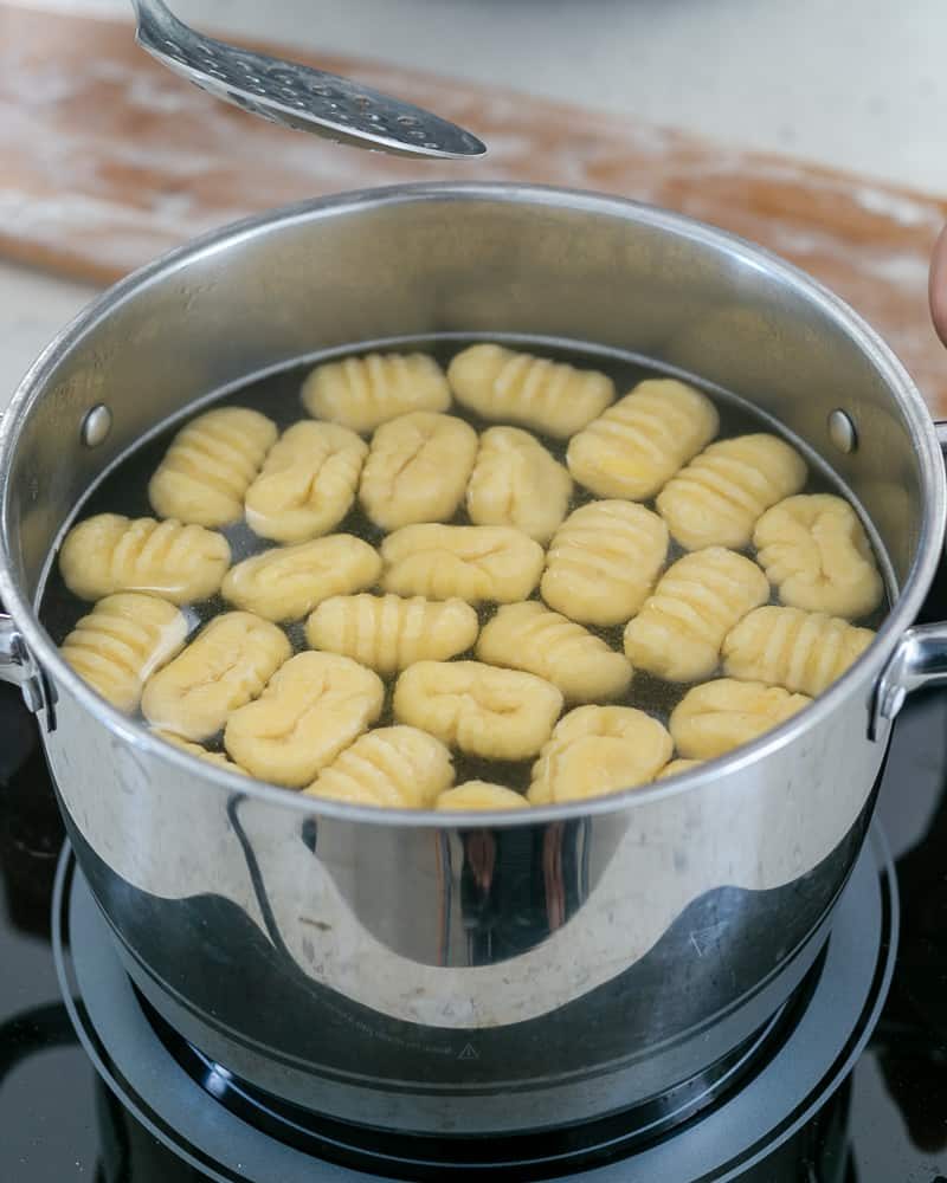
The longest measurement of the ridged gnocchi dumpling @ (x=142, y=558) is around 0.038m.
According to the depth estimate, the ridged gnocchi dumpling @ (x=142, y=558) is 0.531m from the camera.
